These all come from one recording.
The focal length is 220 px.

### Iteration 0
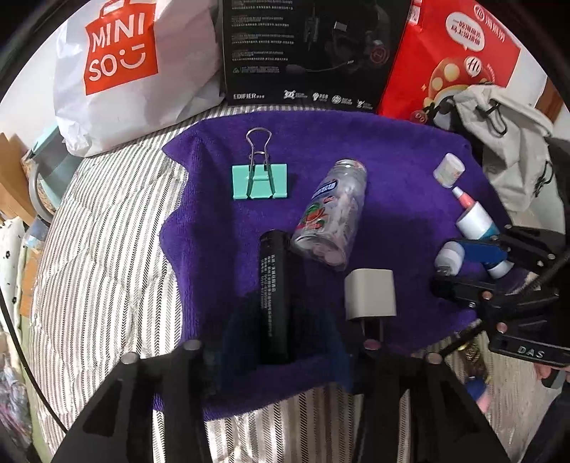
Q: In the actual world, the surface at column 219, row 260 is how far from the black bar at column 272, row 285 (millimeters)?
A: ~36 millimeters
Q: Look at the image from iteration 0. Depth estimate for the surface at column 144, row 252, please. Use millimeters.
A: ~149 millimeters
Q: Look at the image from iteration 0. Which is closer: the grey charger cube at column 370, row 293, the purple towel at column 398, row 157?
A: The grey charger cube

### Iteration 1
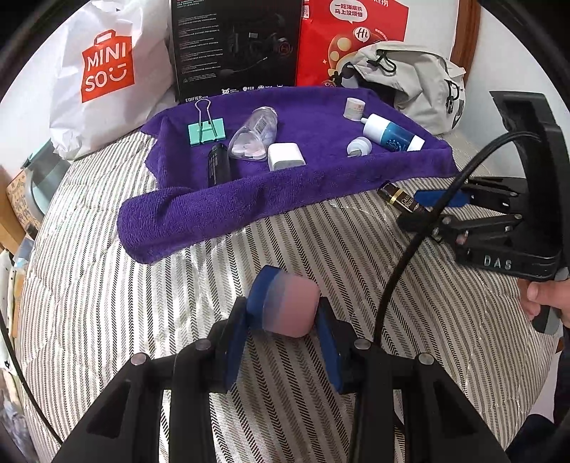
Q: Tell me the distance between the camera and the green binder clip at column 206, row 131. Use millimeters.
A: ~214 millimeters
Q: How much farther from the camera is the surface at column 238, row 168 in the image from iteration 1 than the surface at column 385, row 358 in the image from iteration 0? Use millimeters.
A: 126 millimeters

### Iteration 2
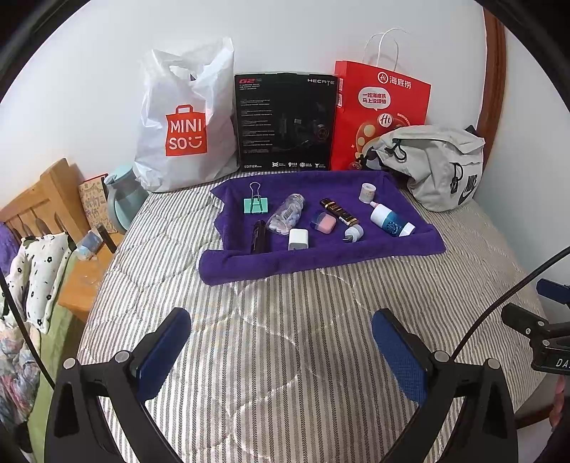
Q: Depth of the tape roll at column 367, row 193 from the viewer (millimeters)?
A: ~390 millimeters
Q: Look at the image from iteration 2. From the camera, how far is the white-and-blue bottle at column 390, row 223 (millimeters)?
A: ~322 millimeters
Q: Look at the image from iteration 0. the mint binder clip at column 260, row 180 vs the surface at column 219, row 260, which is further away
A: The mint binder clip at column 260, row 180
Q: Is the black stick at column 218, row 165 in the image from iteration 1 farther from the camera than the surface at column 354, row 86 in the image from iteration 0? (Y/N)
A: N
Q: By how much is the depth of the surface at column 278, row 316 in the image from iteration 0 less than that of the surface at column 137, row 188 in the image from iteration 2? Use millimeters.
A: 337 millimeters
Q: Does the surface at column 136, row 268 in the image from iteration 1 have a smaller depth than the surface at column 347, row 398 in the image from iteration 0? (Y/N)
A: N
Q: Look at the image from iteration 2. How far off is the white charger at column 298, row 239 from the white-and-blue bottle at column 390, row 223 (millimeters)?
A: ~158 millimeters
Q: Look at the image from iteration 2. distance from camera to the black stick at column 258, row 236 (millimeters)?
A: ~317 millimeters
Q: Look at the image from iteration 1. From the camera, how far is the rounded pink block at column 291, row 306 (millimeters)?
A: ~109 millimeters
